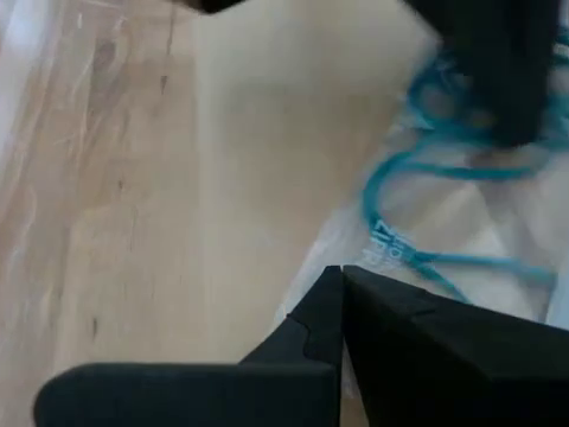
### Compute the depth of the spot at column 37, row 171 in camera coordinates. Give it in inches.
I'd say 5.6 in.

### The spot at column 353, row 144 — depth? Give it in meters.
I'd estimate 0.130 m.

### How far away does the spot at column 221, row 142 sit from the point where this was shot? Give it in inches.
5.5 in, roughly.

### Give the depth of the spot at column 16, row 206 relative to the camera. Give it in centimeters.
13.6 cm or so.

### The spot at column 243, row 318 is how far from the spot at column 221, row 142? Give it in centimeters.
I get 6.3 cm.

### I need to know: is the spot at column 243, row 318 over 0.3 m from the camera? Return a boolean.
false

